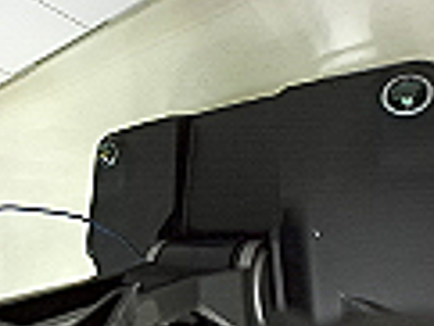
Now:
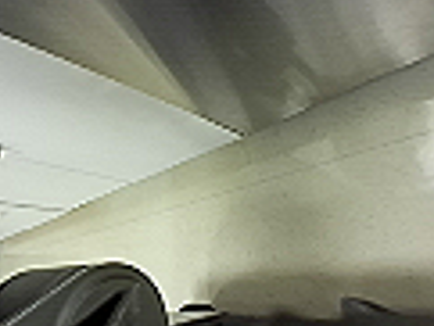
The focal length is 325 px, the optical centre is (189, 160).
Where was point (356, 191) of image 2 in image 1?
[311, 7]
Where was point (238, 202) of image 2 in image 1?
[200, 35]
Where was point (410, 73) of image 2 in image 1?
out of view
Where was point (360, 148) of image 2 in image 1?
out of view
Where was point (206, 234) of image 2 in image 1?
[166, 72]
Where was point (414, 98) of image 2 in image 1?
out of view
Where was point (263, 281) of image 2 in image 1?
[222, 101]
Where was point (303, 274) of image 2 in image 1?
[258, 87]
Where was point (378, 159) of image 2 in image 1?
out of view
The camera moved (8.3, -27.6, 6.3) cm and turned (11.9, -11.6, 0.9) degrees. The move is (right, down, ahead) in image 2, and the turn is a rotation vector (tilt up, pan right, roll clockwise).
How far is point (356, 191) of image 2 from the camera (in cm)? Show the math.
Same point in image 1: (311, 7)
Lens distortion: small
Corrected for the turn = (311, 7) rotated by (-11.9, 11.6, -0.9) degrees = (378, 70)
Disparity in y = 70 - 191 = -121 px
Pixels from centre = 70 - 160 = -90 px
Depth = (focal length * move down - pixels from centre * move ahead) / disparity = (325 * (-27.6) - (-90) * 6.3) / (-121) = (-8970 - (-567)) / (-121) = -8403 / (-121) = 69.4 cm
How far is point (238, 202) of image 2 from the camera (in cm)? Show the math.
Same point in image 1: (200, 35)
Lens distortion: small
Corrected for the turn = (200, 35) rotated by (-11.9, 11.6, -0.9) degrees = (264, 105)
Disparity in y = 105 - 202 = -97 px
Pixels from centre = 105 - 160 = -55 px
Depth = (focal length * move down - pixels from centre * move ahead) / disparity = (325 * (-27.6) - (-55) * 6.3) / (-97) = (-8970 - (-346.5)) / (-97) = -8623.5 / (-97) = 88.9 cm
